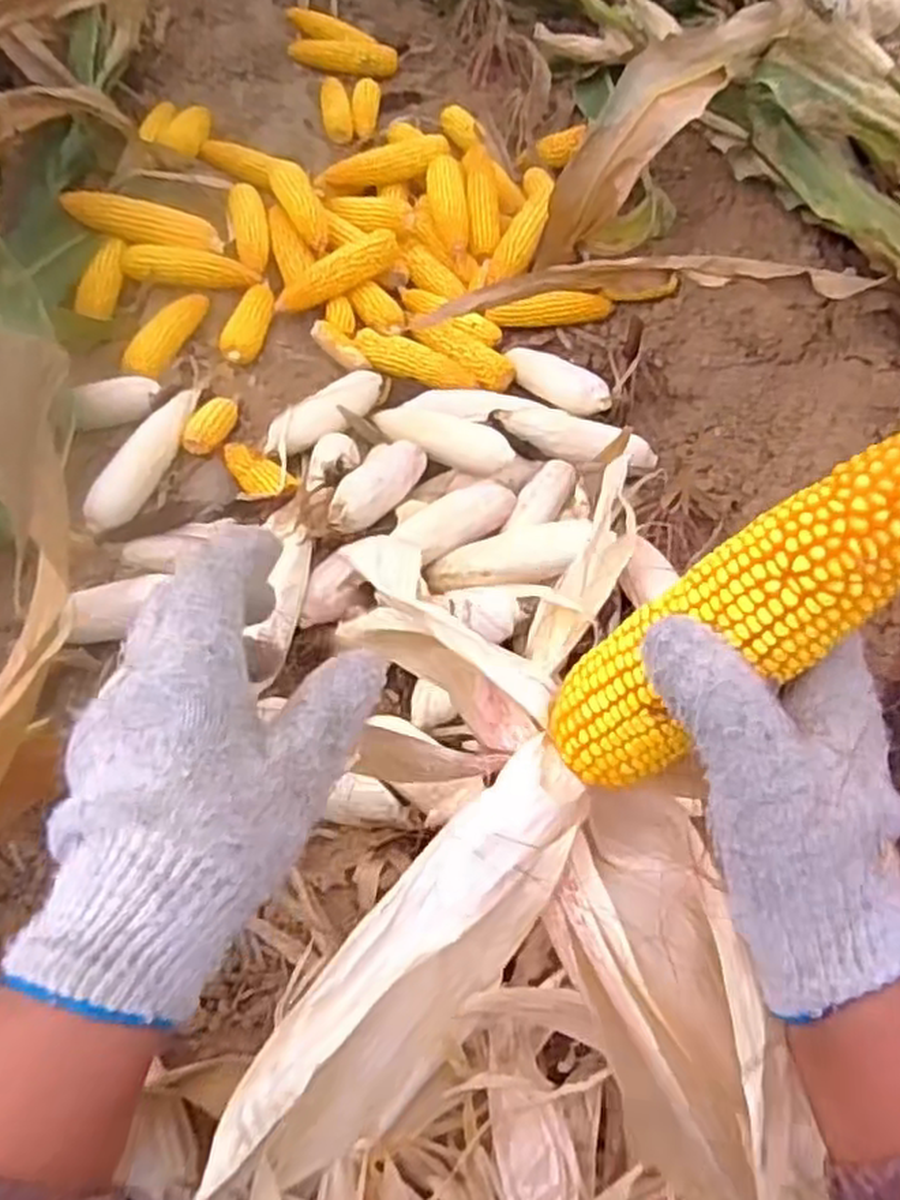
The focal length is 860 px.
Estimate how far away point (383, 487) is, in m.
0.93
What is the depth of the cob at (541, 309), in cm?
126.8
